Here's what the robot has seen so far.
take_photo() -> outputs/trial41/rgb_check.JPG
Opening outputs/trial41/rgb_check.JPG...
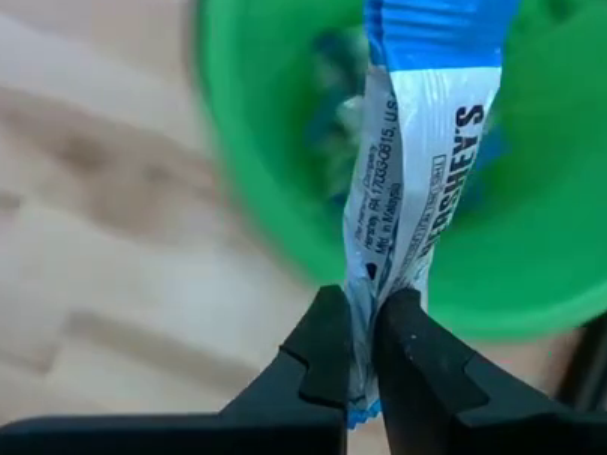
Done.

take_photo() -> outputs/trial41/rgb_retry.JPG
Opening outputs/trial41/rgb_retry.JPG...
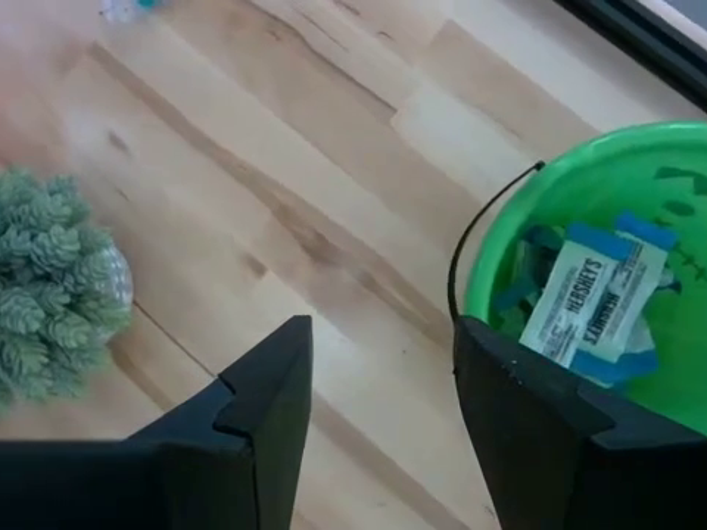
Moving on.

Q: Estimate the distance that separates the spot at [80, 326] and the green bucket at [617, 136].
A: 27.9 cm
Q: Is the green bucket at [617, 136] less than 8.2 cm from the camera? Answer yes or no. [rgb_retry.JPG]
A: no
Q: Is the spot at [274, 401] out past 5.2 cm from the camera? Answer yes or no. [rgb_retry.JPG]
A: yes
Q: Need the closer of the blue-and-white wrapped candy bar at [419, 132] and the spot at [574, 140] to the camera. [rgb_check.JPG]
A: the blue-and-white wrapped candy bar at [419, 132]
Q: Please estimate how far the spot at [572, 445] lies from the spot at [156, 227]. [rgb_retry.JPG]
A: 34.7 cm
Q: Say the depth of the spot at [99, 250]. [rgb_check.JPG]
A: 27.3 cm
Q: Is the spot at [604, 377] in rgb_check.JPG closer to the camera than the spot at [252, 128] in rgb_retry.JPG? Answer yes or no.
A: yes
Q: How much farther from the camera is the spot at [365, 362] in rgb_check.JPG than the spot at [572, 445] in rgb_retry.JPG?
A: 3.8 cm
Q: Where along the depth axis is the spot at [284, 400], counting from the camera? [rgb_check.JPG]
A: 6.1 cm
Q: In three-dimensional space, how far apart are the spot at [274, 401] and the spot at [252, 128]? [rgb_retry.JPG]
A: 31.1 cm
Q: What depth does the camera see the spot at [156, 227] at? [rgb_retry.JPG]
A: 35.6 cm
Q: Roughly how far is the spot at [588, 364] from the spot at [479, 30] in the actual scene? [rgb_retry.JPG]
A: 23.3 cm
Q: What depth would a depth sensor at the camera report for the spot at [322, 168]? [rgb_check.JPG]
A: 24.7 cm
